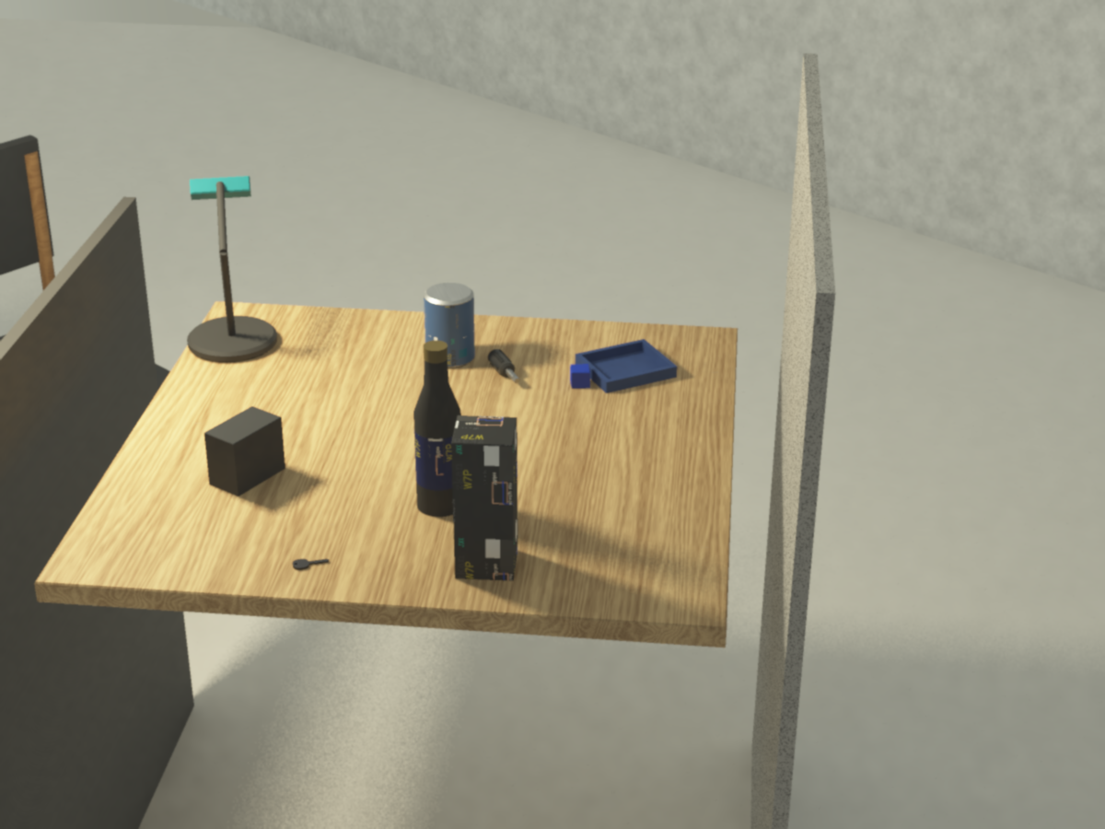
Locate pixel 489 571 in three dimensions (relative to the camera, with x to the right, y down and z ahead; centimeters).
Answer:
(-7.6, 19.0, 215.9)

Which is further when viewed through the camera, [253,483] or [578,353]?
[578,353]

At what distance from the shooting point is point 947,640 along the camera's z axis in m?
3.467

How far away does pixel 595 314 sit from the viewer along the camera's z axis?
186.87 inches

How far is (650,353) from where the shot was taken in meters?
2.679

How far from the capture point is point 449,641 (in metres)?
3.456

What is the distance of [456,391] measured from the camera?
2.591 metres

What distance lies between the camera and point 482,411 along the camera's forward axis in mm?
2540

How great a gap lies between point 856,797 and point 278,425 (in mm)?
1304

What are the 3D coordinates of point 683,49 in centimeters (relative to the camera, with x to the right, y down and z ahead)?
(41.2, -114.6, 559.8)

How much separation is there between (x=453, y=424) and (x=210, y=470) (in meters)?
0.348

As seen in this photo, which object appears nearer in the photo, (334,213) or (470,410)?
(470,410)

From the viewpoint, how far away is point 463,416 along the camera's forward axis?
6.994ft

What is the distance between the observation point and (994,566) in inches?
145.43

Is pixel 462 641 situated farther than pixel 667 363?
Yes

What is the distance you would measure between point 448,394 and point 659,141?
12.172 ft

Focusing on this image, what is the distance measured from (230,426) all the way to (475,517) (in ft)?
1.334
